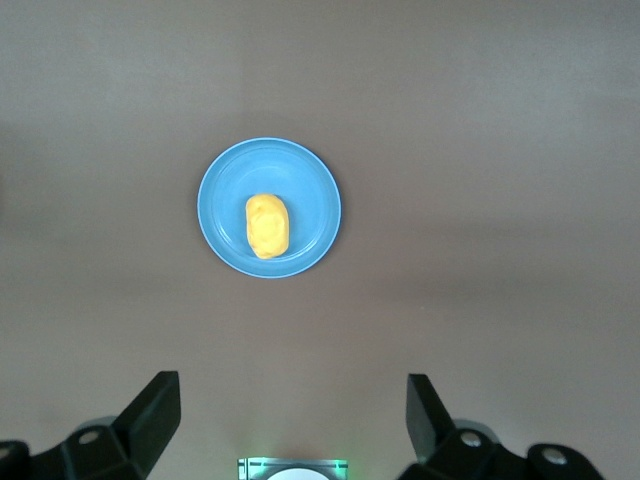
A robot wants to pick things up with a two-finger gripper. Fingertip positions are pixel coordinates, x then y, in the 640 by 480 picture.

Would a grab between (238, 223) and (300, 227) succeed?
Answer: Yes

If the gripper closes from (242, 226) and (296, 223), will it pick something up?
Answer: Yes

